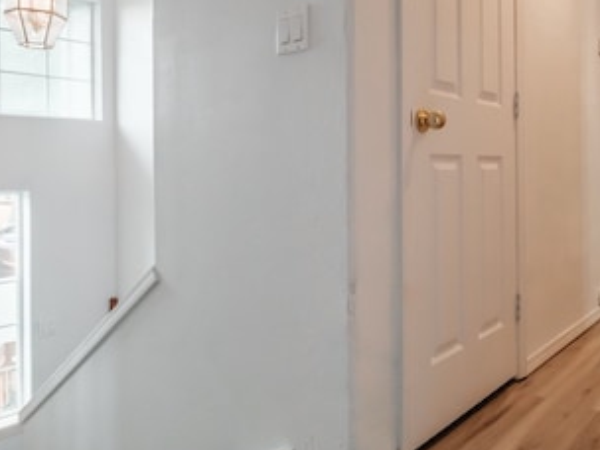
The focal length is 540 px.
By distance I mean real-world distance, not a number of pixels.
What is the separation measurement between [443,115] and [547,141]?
0.89 metres

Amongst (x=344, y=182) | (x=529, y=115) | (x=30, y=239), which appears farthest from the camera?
(x=30, y=239)

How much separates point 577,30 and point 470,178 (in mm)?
1333

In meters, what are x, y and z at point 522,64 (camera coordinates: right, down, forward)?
(0.86, -0.62, 1.91)

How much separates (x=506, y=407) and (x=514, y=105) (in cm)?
107

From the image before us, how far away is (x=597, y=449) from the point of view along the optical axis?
59.3 inches

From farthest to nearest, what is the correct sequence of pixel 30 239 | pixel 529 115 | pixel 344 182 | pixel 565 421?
pixel 30 239
pixel 529 115
pixel 565 421
pixel 344 182

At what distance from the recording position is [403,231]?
1.43m

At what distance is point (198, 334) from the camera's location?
175 cm

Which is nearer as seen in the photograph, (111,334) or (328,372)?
(328,372)

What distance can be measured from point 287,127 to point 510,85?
3.12ft

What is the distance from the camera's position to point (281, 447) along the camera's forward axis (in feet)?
4.95

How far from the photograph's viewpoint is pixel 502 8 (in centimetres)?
179

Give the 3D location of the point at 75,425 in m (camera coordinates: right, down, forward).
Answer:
(-0.81, 0.73, 2.28)

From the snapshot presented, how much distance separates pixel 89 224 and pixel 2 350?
101cm

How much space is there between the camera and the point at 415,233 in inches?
58.1

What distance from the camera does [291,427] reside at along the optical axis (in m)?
1.49

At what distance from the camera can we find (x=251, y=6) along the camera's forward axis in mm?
1494

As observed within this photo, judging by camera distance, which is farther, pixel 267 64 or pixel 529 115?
pixel 529 115

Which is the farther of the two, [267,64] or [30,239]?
[30,239]

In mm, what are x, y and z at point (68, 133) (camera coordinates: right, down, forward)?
(-1697, -722, 4339)

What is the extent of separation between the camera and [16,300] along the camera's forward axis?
14.2ft

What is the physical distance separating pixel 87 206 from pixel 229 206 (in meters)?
3.20
